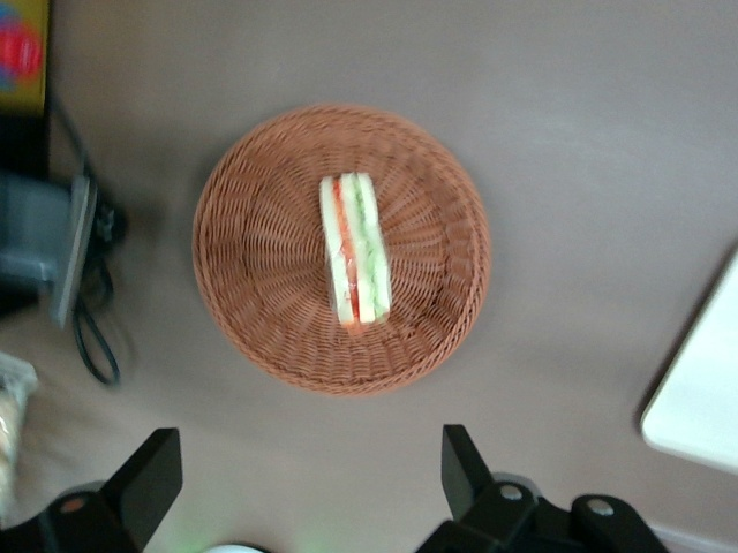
Along the viewing direction, how far away is the reddish-brown woven basket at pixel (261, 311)? (in centimeters) Number only.
Answer: 49.8
Operator question: is the reddish-brown woven basket to the gripper's left in this view? Write 1 for yes and 0 for no.
Answer: 1
